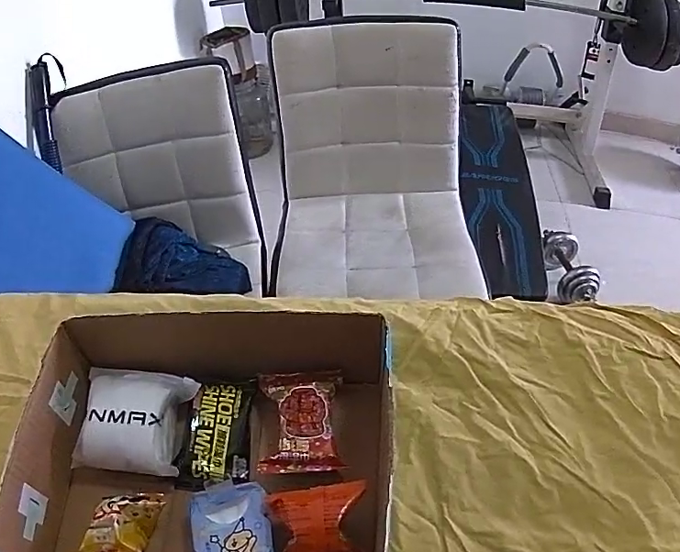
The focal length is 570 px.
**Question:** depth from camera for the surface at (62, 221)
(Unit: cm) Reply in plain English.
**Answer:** It's about 92.9 cm away.

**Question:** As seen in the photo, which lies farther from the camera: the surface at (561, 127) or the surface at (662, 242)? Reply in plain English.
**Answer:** The surface at (561, 127).

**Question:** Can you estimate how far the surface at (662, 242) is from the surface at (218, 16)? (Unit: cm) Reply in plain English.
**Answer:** About 186.8 cm apart.

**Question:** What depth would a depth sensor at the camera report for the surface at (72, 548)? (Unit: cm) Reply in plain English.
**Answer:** Looks like 46.1 cm.

